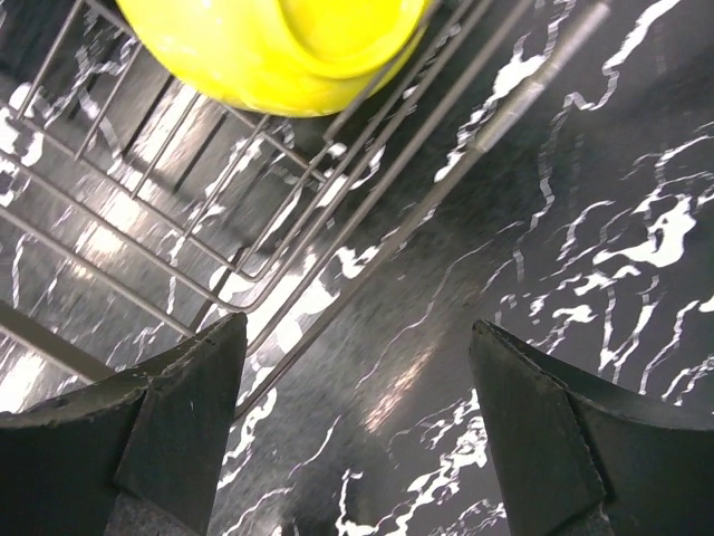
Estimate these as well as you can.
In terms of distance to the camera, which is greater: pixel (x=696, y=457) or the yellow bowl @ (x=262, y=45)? the yellow bowl @ (x=262, y=45)
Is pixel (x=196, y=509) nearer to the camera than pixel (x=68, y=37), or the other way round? pixel (x=196, y=509)
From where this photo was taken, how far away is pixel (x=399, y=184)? 23.1 cm
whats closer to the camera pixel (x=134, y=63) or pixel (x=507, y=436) pixel (x=507, y=436)
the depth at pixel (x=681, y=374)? 26.4 cm
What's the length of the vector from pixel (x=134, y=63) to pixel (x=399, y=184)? 14.5 cm
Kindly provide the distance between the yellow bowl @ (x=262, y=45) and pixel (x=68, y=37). 15.2 cm
